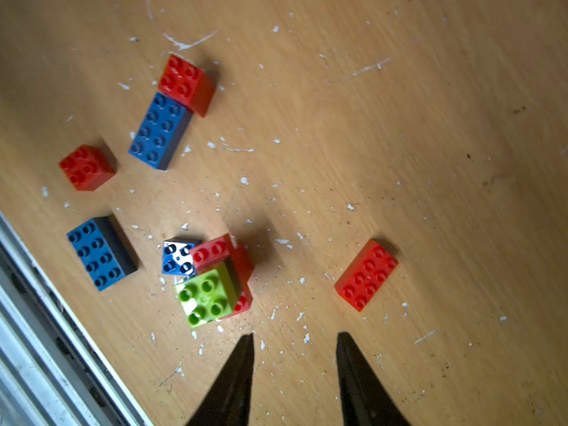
Distance, please: fingertips to the red oblong brick.
a) 4.6 cm b) 31.3 cm c) 8.7 cm d) 16.5 cm
d
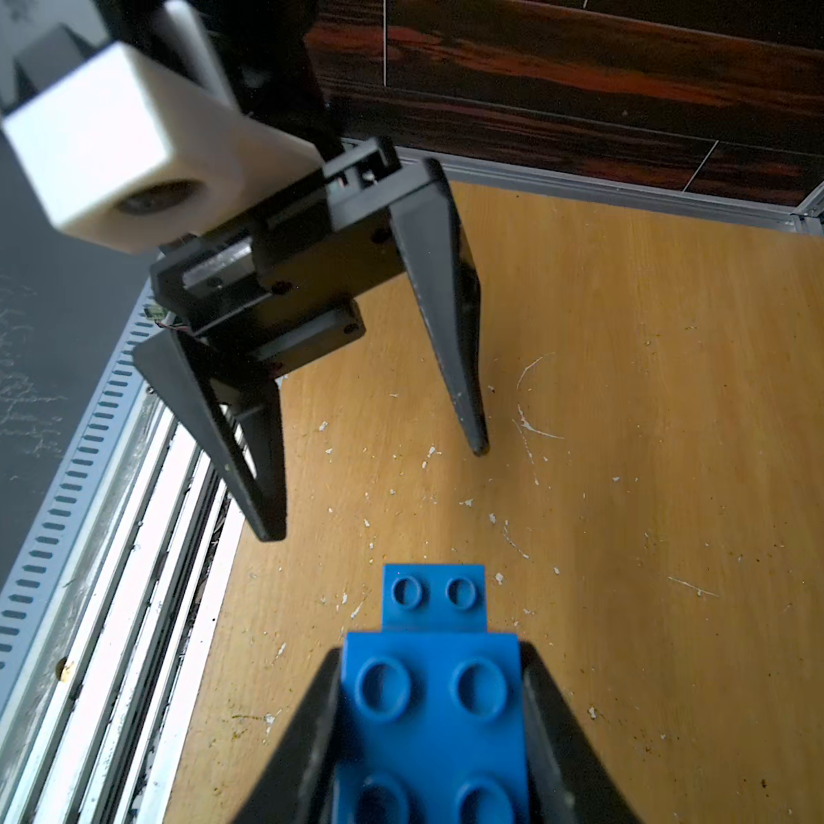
Distance, please: fingertips to the top blue brick seen at (432, 712).
a) 2.2 cm b) 1.2 cm
a
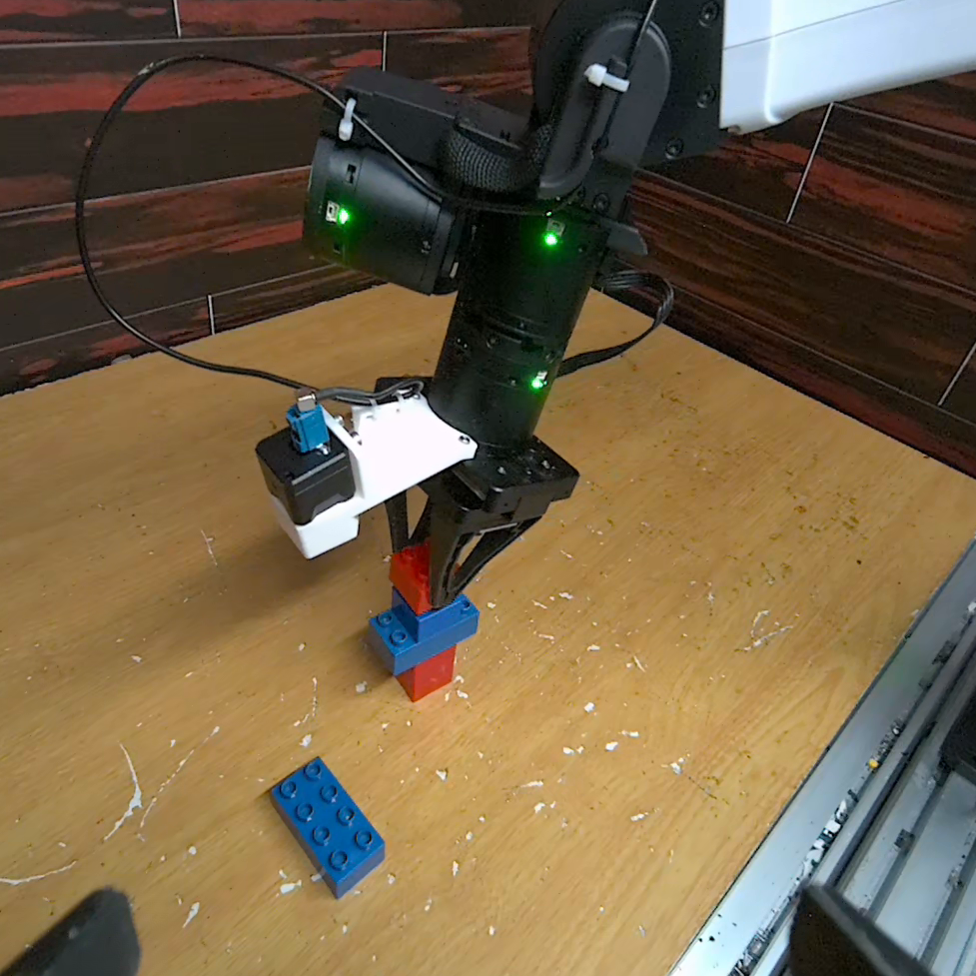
Distance, please: fingertips to the red brick seen at (429, 680).
a) 34.6 cm b) 64.1 cm
a
